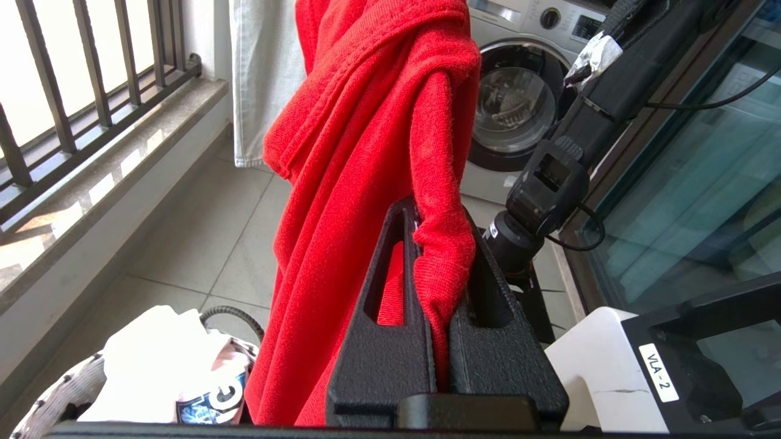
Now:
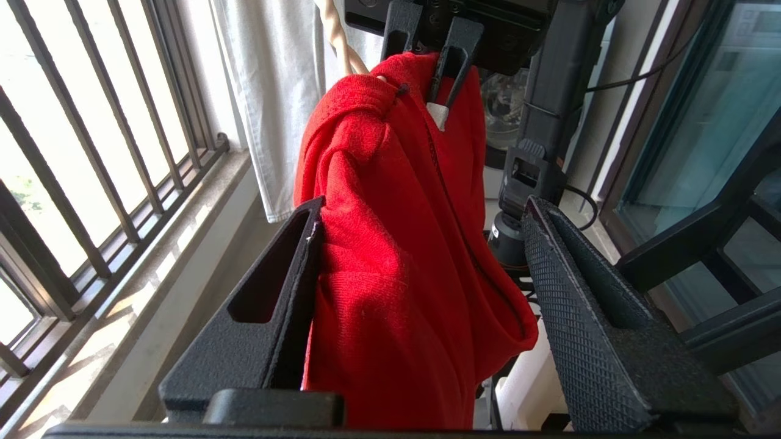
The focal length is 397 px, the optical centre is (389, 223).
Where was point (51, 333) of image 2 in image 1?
out of view
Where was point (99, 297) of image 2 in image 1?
[10, 207]
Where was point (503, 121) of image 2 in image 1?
[492, 119]
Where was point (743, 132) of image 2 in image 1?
[710, 186]
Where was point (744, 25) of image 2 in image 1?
[736, 85]
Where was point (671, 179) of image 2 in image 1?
[633, 215]
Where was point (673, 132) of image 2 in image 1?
[647, 170]
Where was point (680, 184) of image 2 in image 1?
[640, 221]
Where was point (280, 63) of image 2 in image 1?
out of view
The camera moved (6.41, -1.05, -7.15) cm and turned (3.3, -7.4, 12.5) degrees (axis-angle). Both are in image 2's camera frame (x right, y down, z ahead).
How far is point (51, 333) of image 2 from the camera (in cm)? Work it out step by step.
Match in image 1: out of view, so can't triangulate
Depth ≈ 84.6 cm
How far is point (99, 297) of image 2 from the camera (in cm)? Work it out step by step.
Match in image 1: (10, 207)
Lens distortion: small
With the camera's turn undone = (10, 207) rotated by (-3.3, 7.4, -12.5) degrees = (103, 299)
Disparity in x = 103 − 99 = 4 px, too small to triangulate
Depth ≈ 94.3 cm
